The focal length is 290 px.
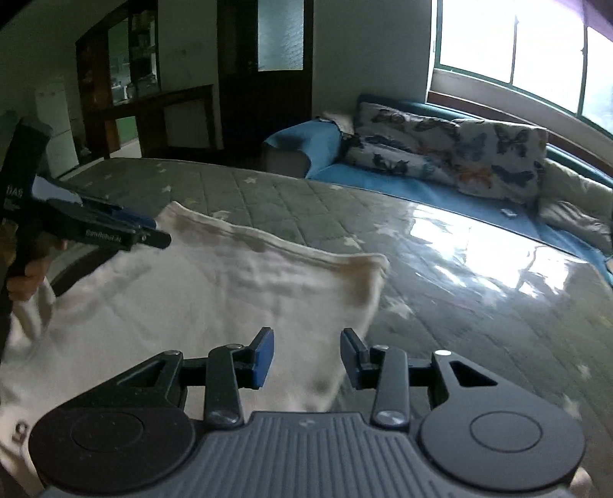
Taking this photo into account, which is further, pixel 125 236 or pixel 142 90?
pixel 142 90

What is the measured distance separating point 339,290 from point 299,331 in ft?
0.18

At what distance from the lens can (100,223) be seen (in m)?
0.18

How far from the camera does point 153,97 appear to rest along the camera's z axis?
163.5 centimetres

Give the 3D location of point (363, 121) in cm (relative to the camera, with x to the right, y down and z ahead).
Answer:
(33.0, -83.7, 147.7)

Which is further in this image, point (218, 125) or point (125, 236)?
point (218, 125)

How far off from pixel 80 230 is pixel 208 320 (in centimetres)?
12.8

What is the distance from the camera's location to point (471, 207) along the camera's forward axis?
112.0 cm

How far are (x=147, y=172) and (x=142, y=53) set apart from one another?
3.20 metres

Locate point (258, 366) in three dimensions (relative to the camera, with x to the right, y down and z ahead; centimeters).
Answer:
(-1.8, 3.7, 10.0)

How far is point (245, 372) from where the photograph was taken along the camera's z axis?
0.310 ft

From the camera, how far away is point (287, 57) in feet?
6.86

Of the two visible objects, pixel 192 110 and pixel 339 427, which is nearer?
pixel 339 427

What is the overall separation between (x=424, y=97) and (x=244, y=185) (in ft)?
5.23

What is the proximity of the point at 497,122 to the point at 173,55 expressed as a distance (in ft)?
8.86

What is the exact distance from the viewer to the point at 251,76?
202.3cm

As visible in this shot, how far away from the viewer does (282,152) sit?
1147mm

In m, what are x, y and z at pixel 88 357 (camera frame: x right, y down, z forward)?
(-0.179, 0.074, 0.176)

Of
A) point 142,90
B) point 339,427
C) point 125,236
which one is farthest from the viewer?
point 142,90

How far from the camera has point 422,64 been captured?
1307mm

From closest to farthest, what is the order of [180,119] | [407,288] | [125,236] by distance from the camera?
[125,236] < [407,288] < [180,119]

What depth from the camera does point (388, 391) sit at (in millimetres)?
67

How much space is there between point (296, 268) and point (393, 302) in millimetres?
92
